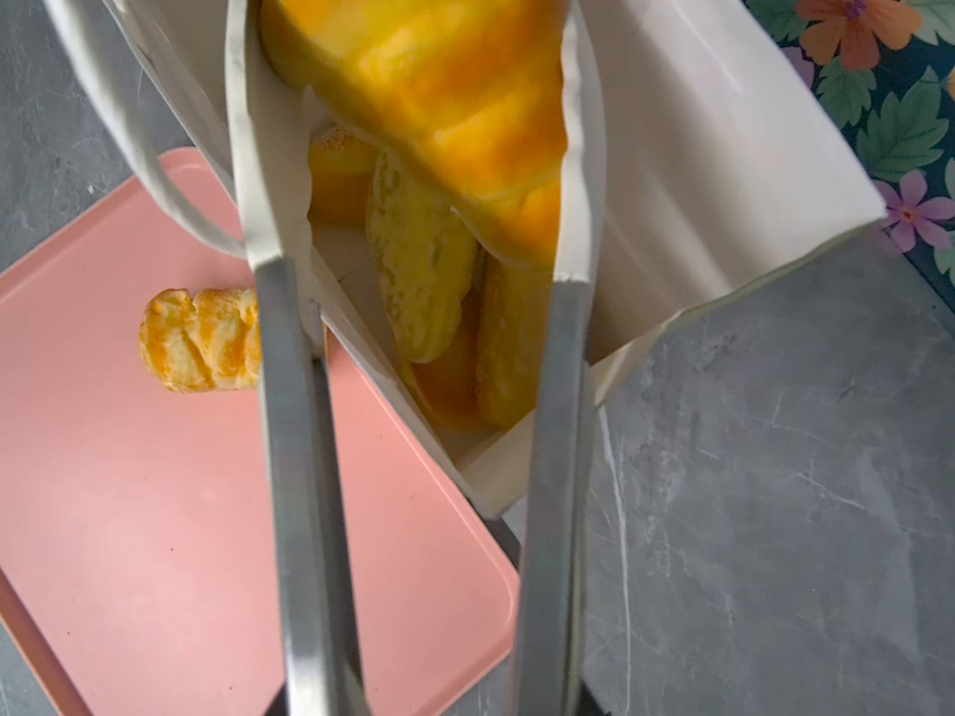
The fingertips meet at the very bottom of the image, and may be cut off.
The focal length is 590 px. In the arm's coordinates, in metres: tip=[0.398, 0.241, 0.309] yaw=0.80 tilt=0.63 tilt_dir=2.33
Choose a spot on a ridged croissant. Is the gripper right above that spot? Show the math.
Ridged croissant: pixel (413, 39)
Spot straight below the gripper: (409, 530)
Offset right in the image ≈ -0.001 m
Offset up in the image ≈ 0.106 m
Image right, in the arm's axes = (cos(yaw), sin(yaw)) = (cos(0.80), sin(0.80)) = (0.697, 0.717)
Image up, in the arm's axes = (-sin(yaw), cos(yaw)) = (-0.717, 0.697)
Move = offset right · image right + offset up · image up = -0.001 · (0.697, 0.717) + 0.106 · (-0.717, 0.697) = (-0.077, 0.073) m
New position = tip + move = (0.398, 0.241) + (-0.077, 0.073) = (0.321, 0.314) m
Distance to move = √((-0.077)² + 0.073²) = 0.106 m
Lined up (within 0.02 m)? 0.106 ≥ 0.02, so no
